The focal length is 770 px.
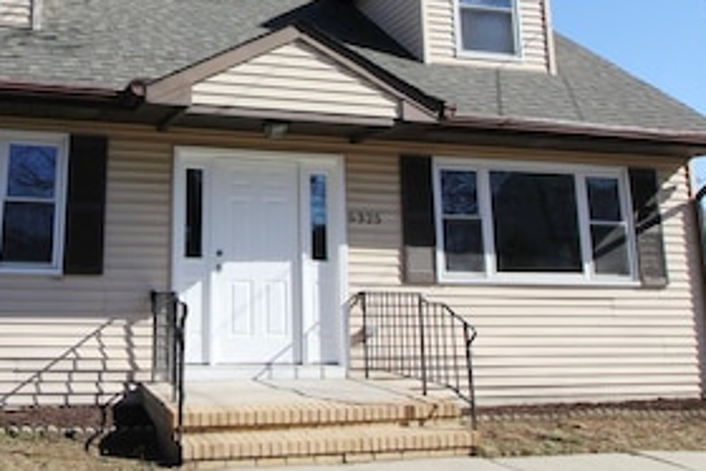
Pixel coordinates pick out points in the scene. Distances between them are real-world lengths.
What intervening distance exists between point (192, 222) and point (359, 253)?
179 centimetres

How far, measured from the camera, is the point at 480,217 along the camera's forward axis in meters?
8.90

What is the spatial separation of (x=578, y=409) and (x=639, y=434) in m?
0.84

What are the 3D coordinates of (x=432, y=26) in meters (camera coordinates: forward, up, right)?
(9.59, 2.58, 0.93)

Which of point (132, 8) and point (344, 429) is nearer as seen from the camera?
point (344, 429)

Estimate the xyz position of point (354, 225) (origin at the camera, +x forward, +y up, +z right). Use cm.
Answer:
(828, 13, -3)

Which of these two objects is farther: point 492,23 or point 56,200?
point 492,23

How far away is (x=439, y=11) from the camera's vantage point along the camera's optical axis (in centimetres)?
966

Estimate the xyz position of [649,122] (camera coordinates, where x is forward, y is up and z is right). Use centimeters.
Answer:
(942, 133, 322)

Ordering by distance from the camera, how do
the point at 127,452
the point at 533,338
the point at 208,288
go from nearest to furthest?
the point at 127,452 → the point at 208,288 → the point at 533,338

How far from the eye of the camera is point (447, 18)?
970 cm

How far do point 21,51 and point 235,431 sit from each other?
4027mm

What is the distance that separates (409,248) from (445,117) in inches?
58.3

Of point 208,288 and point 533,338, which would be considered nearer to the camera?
point 208,288

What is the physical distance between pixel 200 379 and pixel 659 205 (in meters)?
5.60

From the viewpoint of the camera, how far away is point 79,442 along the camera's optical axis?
21.5 feet

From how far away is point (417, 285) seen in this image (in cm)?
848

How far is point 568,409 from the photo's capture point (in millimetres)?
9020

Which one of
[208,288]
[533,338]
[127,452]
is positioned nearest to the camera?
[127,452]

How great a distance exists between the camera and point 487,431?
308 inches

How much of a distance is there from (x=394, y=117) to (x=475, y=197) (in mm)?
1862

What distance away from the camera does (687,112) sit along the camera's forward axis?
10.1m

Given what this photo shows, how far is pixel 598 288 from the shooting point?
9.37 meters
